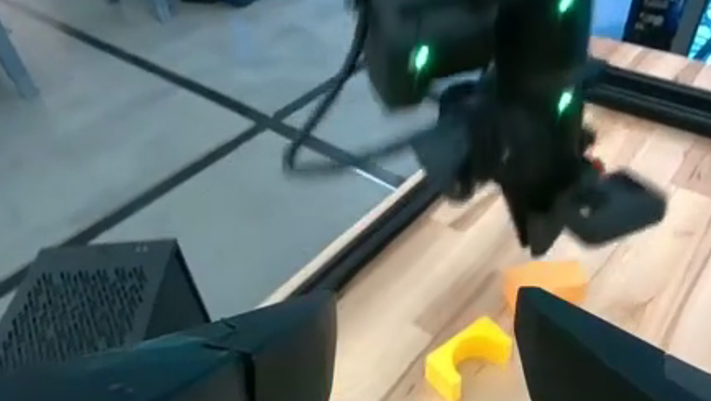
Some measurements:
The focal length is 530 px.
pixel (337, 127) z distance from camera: 8 feet.
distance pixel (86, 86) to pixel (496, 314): 9 feet.
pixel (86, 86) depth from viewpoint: 9 feet.
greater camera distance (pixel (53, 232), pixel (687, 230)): Pixel (53, 232).
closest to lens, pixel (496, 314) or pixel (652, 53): Pixel (496, 314).
